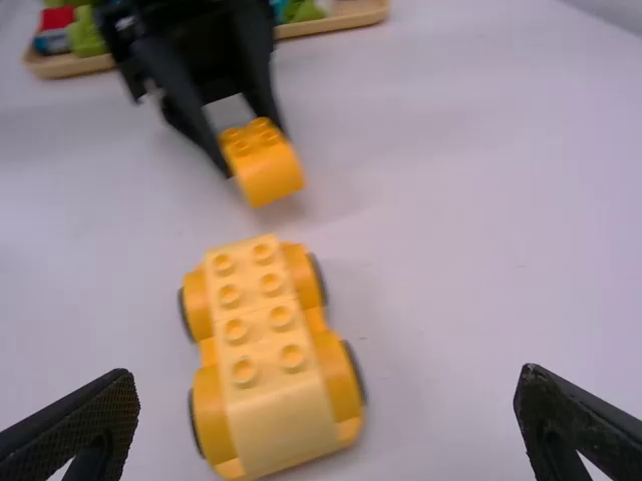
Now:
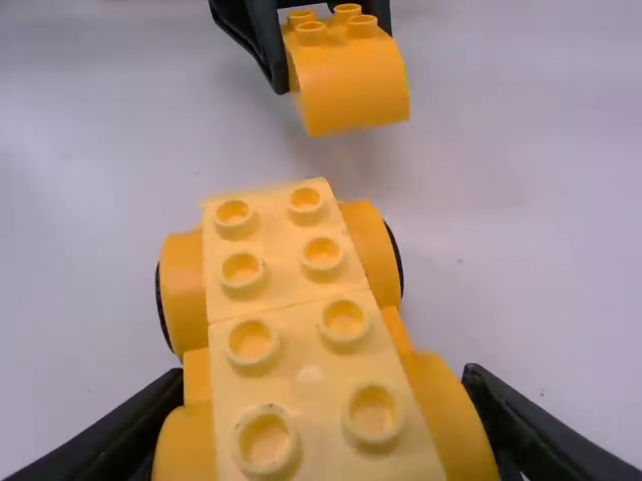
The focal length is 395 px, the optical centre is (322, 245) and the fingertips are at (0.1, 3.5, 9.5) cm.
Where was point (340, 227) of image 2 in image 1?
[282, 265]
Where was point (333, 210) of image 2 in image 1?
[278, 255]
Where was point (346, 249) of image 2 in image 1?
[284, 278]
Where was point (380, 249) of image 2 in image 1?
[306, 275]
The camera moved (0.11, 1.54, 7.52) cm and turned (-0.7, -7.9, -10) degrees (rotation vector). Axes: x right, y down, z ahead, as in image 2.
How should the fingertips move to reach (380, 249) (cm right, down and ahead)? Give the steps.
Same point in image 1: (306, 275)
Lens distortion: small
With the camera's turn undone = (306, 275) rotated by (0.7, 7.9, 10) degrees = (356, 272)
Parallax in x = 356 - 380 = -24 px
Pixels from centre = 356 - 322 = 34 px
Depth = (focal length × move right - pixels from centre × move ahead) / parallax = (395 × 0.11 - 34 × 7.52) / (-24) = (43.45 - 255.68) / (-24) = -212.23 / (-24) = 8.8 cm
Right of the camera = (x - centre x) × depth / focal length = (380 - 322) × 8.8 / 395 = 1.3 cm
Down from the camera = (y - centre y) × depth / focal length = (249 - 245) × 8.8 / 395 = 0.1 cm
Offset = (right, down, depth) - fingertips = (1.3, 0.1, 8.8) - (0.1, 3.5, 9.5) = (1.2, -3.4, -0.7) cm
Between the fingers? no
